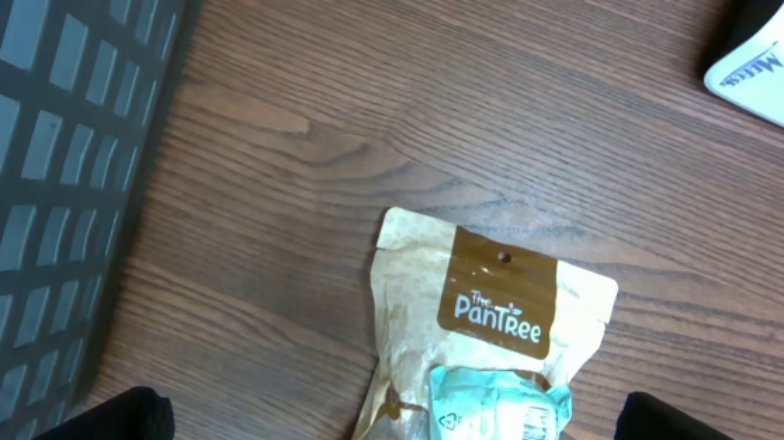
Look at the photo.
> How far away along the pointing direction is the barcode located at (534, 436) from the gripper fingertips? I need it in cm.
~10.0cm
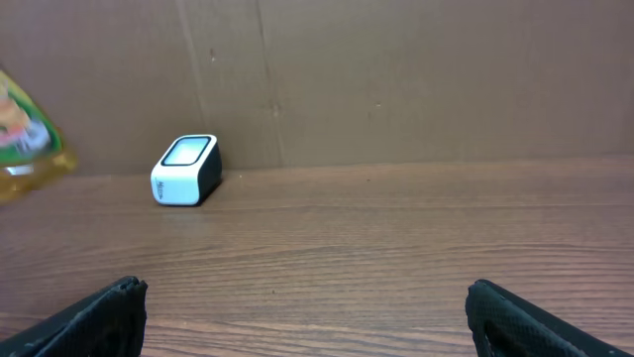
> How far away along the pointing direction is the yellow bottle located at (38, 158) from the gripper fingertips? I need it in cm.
~14.8cm
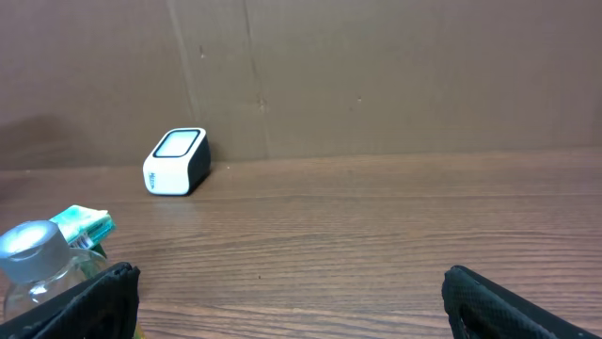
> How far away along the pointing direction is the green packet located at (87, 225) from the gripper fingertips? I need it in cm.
~16.1cm
